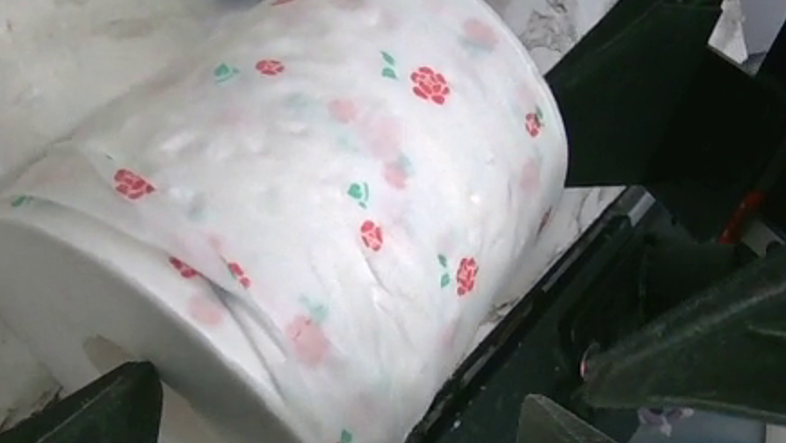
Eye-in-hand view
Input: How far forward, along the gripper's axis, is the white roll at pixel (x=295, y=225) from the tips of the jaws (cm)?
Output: 1.3 centimeters.
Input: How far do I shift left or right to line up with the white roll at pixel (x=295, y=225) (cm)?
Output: 0.6 centimeters to the left.
